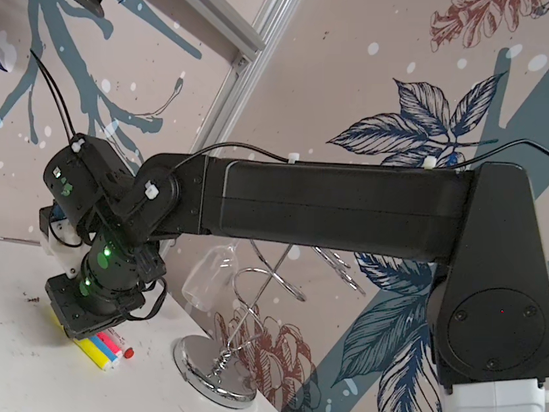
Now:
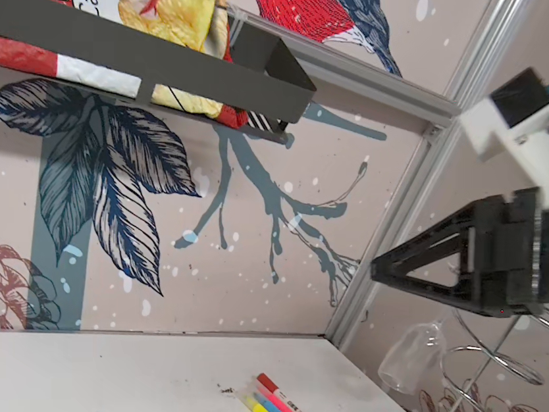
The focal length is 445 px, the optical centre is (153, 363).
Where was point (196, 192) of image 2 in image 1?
[0, 63]
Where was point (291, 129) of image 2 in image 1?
[109, 10]
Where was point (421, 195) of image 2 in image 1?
[227, 127]
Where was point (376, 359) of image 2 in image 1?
[180, 279]
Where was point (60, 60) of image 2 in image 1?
out of view
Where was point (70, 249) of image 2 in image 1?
out of view
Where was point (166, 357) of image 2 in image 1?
out of view
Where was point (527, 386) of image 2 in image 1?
[295, 303]
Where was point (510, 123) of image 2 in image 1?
moved
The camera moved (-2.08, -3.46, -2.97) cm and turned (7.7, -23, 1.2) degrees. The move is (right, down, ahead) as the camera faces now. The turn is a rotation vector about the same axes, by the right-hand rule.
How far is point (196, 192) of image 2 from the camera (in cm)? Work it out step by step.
Same point in image 1: (0, 63)
Lens distortion: small, but non-square pixels can throw off triangulation
Depth: about 69.1 cm
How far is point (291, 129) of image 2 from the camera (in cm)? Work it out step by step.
Same point in image 1: (109, 10)
Lens distortion: small, but non-square pixels can throw off triangulation
Depth: about 68.9 cm
